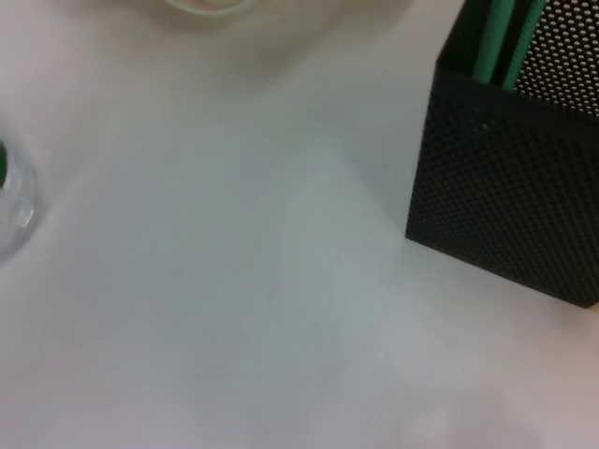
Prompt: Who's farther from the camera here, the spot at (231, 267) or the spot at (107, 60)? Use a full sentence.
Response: Between the spot at (231, 267) and the spot at (107, 60), the greater distance from the camera belongs to the spot at (107, 60).

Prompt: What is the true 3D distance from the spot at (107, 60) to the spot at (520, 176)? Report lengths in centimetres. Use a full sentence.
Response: The vector from the spot at (107, 60) to the spot at (520, 176) has a length of 20.4 centimeters.

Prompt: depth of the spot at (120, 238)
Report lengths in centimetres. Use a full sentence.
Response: From the look of it, the spot at (120, 238) is 23.5 centimeters from the camera.

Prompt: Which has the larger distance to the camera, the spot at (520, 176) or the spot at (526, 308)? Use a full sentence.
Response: Between the spot at (526, 308) and the spot at (520, 176), the one that lies farther from the camera is the spot at (526, 308).

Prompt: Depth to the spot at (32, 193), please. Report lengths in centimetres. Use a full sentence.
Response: The photo places the spot at (32, 193) at a depth of 23.9 centimeters.

